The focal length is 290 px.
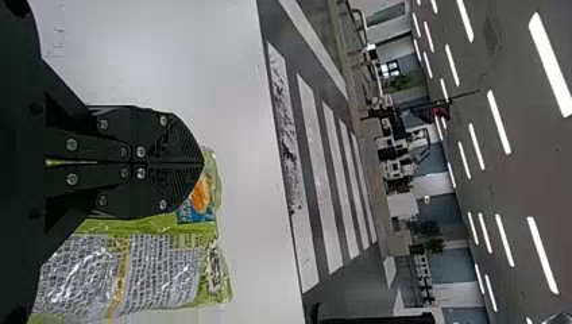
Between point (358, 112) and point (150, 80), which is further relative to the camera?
point (358, 112)

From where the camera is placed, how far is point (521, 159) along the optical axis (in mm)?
4908

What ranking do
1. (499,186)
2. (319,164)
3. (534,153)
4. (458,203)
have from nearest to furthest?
(319,164)
(534,153)
(499,186)
(458,203)

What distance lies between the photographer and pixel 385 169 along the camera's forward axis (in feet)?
28.94

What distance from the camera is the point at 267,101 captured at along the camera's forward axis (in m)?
0.58

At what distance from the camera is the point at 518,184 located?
531.2 cm

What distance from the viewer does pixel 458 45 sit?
7090 millimetres

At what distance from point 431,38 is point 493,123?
5404 millimetres

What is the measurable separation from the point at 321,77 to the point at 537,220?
4277 mm

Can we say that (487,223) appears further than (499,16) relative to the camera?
Yes

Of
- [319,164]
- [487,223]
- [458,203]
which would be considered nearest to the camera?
[319,164]

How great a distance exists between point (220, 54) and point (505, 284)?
1035.2 centimetres

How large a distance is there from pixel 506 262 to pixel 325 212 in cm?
682.1

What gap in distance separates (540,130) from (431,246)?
10767 millimetres

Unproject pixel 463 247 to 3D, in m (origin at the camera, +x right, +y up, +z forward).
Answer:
(7.636, -3.847, 12.857)

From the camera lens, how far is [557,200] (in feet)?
13.02

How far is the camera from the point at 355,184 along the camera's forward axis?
522.5 cm

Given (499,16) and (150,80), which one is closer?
(150,80)

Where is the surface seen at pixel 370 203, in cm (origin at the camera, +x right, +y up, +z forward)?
(169.5, -90.3, 623.4)

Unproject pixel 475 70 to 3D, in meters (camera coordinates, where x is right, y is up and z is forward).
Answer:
(3.953, 1.923, 6.215)

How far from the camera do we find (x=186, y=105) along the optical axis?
1.165 ft

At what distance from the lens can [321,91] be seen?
4.38 m

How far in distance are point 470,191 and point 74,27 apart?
11.70m
